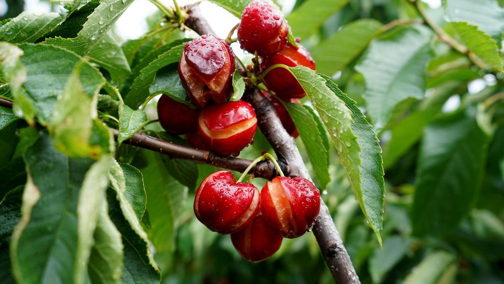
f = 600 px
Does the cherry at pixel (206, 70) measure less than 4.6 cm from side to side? yes
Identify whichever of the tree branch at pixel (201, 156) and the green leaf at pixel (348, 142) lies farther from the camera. the tree branch
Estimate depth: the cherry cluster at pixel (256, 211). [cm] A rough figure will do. approximately 23 cm
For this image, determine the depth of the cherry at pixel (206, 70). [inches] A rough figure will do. approximately 9 in
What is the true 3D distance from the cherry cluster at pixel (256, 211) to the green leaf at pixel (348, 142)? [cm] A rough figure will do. approximately 5 cm
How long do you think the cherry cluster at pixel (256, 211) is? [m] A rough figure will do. approximately 0.05 m
